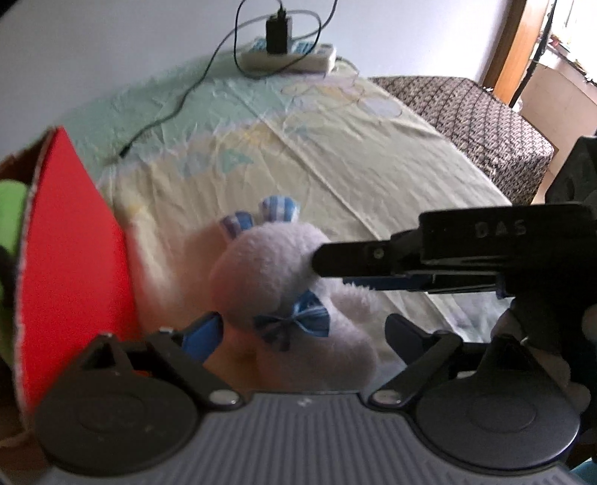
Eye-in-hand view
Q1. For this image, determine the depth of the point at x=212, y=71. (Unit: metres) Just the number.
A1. 0.416

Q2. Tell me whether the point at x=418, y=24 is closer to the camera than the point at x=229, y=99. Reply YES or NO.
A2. NO

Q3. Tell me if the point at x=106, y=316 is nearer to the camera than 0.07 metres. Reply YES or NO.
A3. NO

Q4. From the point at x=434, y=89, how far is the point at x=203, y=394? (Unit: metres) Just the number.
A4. 0.919

